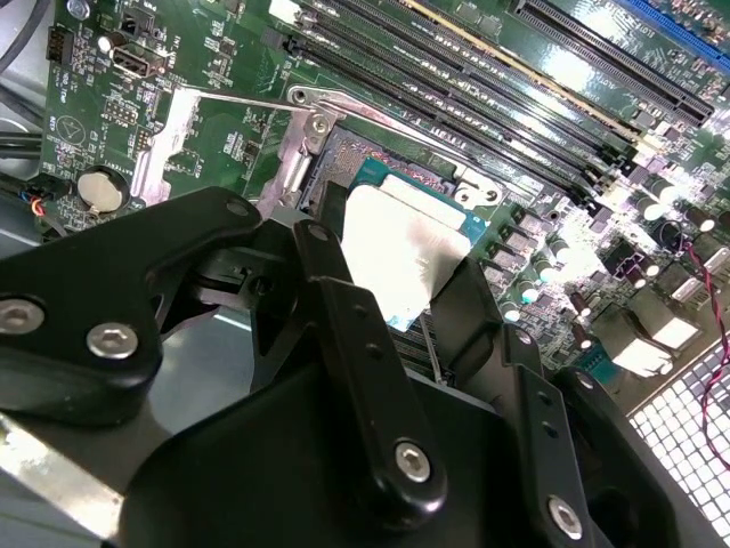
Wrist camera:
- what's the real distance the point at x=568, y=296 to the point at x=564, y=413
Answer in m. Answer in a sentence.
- As the crow flies, the point at x=568, y=296 to the point at x=564, y=413 is 0.158 m.
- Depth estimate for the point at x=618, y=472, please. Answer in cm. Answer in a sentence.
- The camera sees the point at x=618, y=472 at a depth of 9.1 cm.
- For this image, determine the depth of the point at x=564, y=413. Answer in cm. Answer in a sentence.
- Seen from the camera, the point at x=564, y=413 lies at a depth of 9.1 cm.
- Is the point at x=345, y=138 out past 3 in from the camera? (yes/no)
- yes
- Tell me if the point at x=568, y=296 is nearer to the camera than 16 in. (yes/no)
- yes
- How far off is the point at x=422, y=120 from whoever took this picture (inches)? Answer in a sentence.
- The estimated depth of the point at x=422, y=120 from the camera is 7.4 in.
